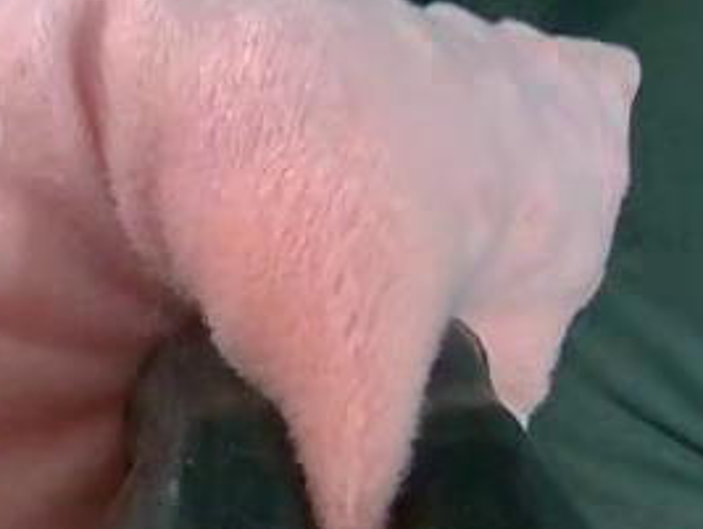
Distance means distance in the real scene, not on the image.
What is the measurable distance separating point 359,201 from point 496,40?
6.6cm

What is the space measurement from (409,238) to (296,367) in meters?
0.012

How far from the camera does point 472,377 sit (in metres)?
0.073

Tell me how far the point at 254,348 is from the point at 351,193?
0.040ft

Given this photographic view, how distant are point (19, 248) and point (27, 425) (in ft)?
0.051

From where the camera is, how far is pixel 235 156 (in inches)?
3.03

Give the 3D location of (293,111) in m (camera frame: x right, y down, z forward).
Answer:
(-0.004, -0.011, 0.077)

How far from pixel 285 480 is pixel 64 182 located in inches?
1.50

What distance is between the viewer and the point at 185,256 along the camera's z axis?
0.080 metres

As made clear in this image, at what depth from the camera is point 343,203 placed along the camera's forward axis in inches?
2.83

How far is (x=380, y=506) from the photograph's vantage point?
0.215 feet

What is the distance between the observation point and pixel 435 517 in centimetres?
6.3

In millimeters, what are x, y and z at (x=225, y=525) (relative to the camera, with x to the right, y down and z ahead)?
(-7, 15, 61)

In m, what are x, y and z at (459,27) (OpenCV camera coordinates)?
(0.012, -0.026, 0.122)

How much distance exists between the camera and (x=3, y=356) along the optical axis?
9.1cm

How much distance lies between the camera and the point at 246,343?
0.235 ft

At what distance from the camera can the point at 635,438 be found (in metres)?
0.834
